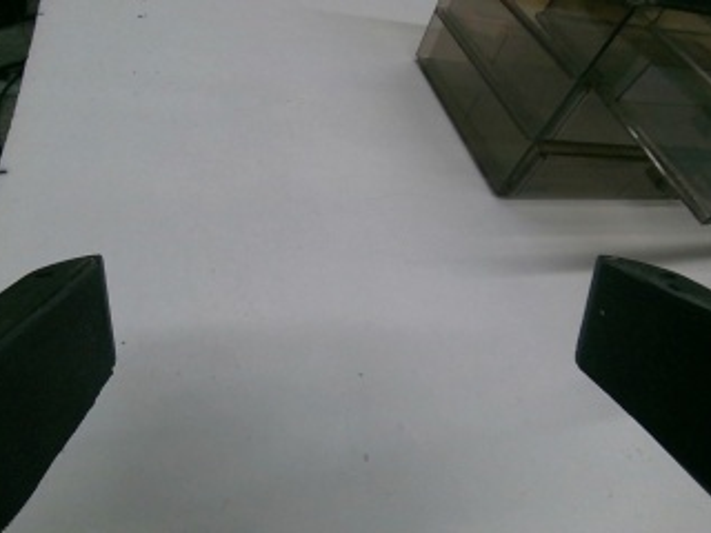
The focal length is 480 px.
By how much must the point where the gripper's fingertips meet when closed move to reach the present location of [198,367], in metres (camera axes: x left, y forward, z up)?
(0.053, 0.048, -0.032)

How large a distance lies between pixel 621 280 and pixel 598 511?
12.5 cm

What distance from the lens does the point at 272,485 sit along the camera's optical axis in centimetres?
14.6

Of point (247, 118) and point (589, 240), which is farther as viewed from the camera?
point (589, 240)

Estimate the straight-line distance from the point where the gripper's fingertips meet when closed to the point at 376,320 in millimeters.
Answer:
86

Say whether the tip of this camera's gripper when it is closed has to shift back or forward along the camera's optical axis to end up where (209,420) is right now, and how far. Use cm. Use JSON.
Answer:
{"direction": "forward", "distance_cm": 3.9}

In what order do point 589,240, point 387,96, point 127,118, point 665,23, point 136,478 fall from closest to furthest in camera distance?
point 136,478, point 665,23, point 127,118, point 589,240, point 387,96

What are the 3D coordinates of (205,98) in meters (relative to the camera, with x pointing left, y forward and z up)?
(0.079, 0.247, 0.088)

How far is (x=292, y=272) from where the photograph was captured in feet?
0.647

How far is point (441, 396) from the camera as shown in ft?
0.602

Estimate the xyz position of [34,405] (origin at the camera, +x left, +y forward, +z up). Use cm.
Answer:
(4.5, 6.3, -1.9)

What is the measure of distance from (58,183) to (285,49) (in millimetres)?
170

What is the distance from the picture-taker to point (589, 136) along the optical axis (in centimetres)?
24.5

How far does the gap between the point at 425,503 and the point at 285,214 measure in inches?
5.02

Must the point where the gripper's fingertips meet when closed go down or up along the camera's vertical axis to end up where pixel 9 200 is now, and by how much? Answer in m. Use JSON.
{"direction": "up", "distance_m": 0.028}

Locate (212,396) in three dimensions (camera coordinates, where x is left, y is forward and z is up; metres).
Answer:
(0.048, 0.156, -0.043)

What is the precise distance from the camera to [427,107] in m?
0.306

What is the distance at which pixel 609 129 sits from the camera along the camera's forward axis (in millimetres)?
246

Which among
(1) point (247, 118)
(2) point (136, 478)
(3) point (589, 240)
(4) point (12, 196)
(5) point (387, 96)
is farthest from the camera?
(5) point (387, 96)

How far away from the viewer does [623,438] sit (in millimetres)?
198

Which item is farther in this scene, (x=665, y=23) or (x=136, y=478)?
(x=665, y=23)

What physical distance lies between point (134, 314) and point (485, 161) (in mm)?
201

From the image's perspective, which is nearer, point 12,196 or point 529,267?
point 12,196

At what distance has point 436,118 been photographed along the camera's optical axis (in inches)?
11.82

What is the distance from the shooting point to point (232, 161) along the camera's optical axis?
0.225 metres

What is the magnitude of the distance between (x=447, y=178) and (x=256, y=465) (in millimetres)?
181

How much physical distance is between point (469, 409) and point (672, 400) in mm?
108
